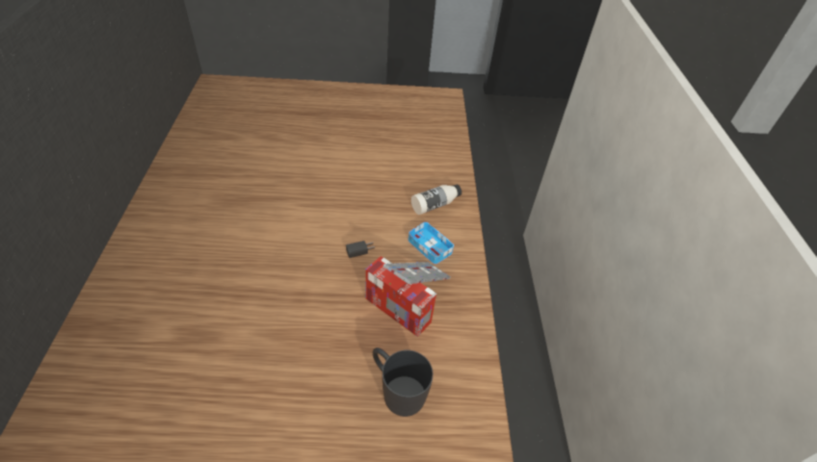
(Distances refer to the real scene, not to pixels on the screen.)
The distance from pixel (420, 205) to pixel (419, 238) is 3.1 in.
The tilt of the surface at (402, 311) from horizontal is 90°.
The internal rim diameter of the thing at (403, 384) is 3.2 in.
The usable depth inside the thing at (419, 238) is 0.9 in.
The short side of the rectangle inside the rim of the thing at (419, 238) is 2.2 in.
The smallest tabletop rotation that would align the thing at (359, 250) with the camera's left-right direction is 20°.
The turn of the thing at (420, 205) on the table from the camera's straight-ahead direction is 56°.
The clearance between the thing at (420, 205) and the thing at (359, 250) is 5.7 in.
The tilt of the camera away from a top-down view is 43°.
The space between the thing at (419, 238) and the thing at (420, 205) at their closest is 1.4 in.
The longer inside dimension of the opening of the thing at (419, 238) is 3.6 in.
